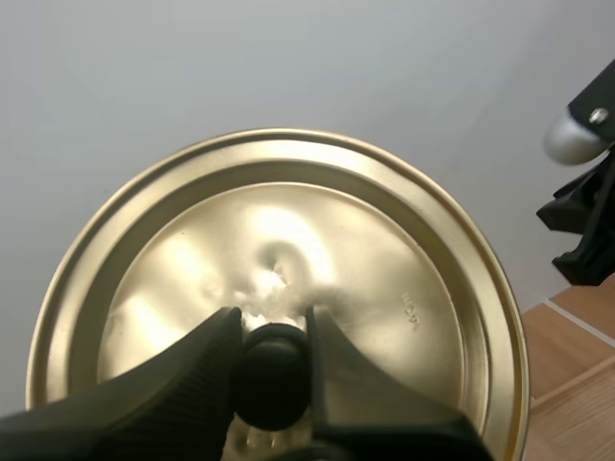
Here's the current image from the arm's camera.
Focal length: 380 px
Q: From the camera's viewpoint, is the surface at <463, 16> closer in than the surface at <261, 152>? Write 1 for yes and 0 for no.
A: 0
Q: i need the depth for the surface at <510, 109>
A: Approximately 509 millimeters.
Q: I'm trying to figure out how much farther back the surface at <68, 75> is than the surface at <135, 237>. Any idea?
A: 203 millimeters more distance.
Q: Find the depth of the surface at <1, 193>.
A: Somewhere near 364 millimeters.
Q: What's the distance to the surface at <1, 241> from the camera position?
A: Looks like 380 millimeters.
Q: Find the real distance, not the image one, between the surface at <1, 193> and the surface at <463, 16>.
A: Roughly 540 millimeters in a straight line.
